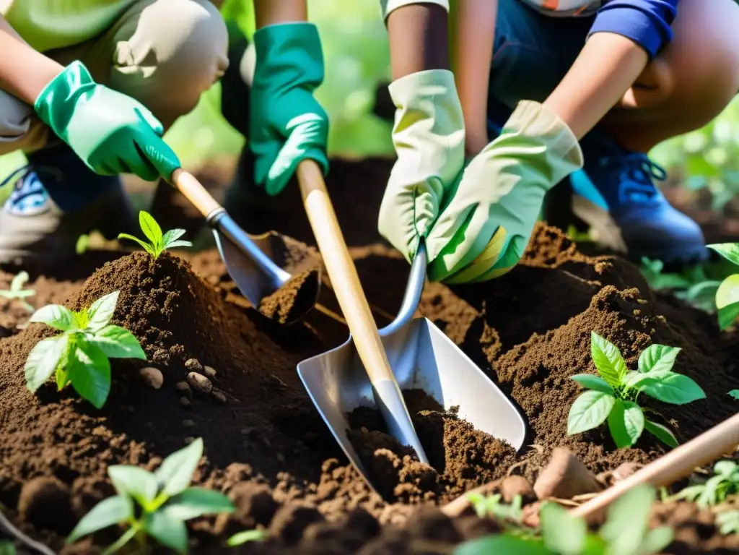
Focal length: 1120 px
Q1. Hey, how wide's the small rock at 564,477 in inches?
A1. 1.8 inches

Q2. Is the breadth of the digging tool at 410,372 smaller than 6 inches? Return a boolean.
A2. false

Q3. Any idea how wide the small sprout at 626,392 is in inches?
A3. 4.1 inches

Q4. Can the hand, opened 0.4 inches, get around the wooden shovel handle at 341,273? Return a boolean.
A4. false

